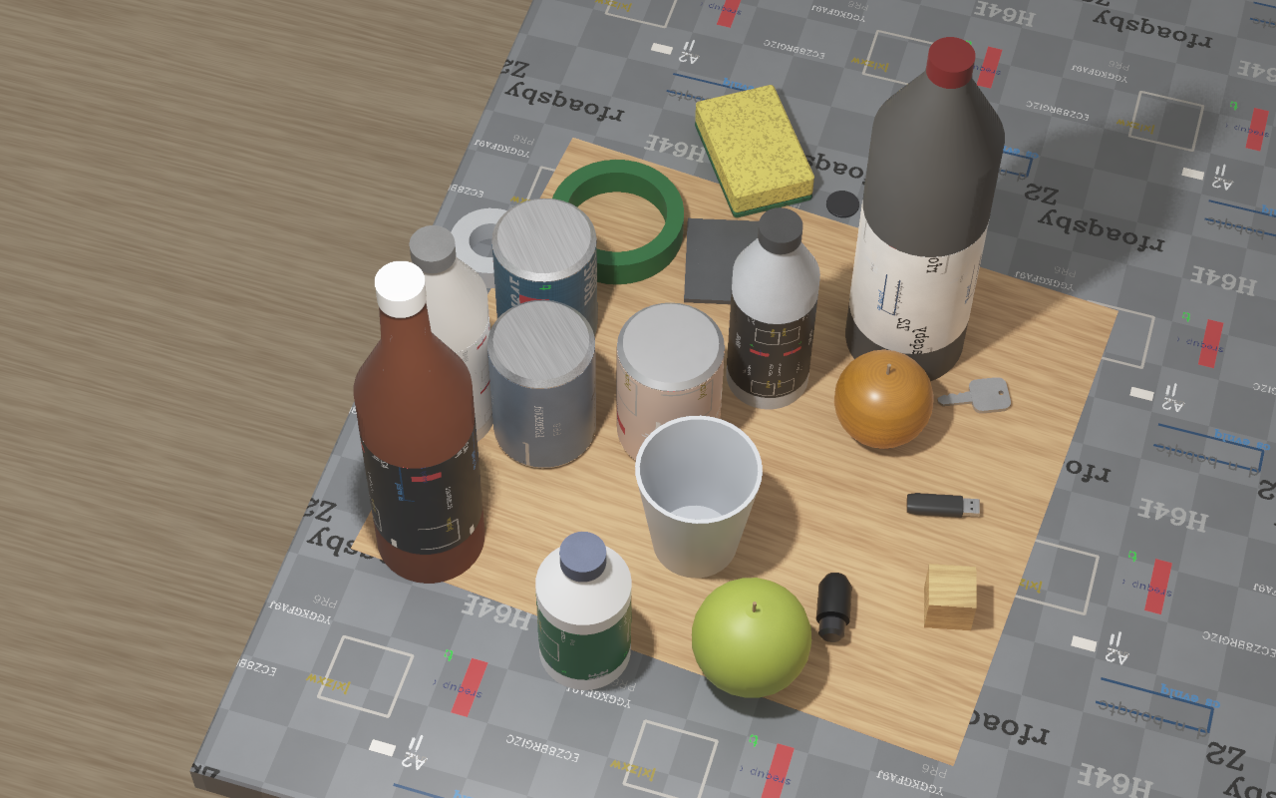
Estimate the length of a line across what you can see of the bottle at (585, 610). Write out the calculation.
Actual span: about 6.0 cm
Edge pixels: (537, 610), (630, 610)
Span in the image = 630 - 537 = 93 px
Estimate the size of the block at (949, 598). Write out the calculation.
Actual span: about 4.3 cm
Edge pixels: (948, 629), (952, 566)
Span in the image = sqrt((952 - 948)^2 + (629 - 566)^2) = 63 px
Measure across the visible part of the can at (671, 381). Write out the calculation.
Actual span: about 7.2 cm
Edge pixels: (617, 381), (722, 381)
Span in the image = 722 - 617 = 105 px
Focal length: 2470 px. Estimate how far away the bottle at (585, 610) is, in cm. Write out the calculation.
Depth = focal length * actual span / span in the image = 2470 * 6.0 / 93 = 159.4 cm
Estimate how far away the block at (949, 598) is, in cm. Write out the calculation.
Depth = focal length * actual span / span in the image = 2470 * 4.3 / 63 = 168.6 cm
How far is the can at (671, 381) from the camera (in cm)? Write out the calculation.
Depth = focal length * actual span / span in the image = 2470 * 7.2 / 105 = 169.4 cm
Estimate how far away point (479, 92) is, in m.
2.956
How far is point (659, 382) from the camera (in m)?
1.676
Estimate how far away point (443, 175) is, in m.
2.885
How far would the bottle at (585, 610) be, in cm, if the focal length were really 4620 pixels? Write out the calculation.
Depth = focal length * actual span / span in the image = 4620 * 6.0 / 93 = 298.1 cm
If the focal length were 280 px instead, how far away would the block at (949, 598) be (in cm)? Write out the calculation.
Depth = focal length * actual span / span in the image = 280 * 4.3 / 63 = 19.1 cm
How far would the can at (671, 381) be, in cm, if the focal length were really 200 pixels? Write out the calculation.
Depth = focal length * actual span / span in the image = 200 * 7.2 / 105 = 13.7 cm
